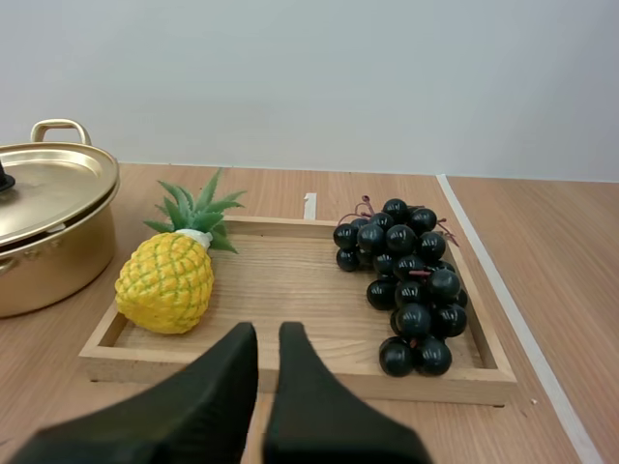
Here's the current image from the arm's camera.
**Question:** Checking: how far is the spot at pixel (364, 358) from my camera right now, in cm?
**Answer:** ~24.6 cm.

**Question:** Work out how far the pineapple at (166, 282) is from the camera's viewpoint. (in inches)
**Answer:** ~8.9 in.

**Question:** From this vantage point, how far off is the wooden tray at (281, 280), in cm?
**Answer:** ~30.4 cm.

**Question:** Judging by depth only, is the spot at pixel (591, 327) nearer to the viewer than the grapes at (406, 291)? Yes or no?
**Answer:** No.

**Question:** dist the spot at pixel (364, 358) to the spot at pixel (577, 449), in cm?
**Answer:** ~12.8 cm.

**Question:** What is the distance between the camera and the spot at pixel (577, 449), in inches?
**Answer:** ~8.3 in.

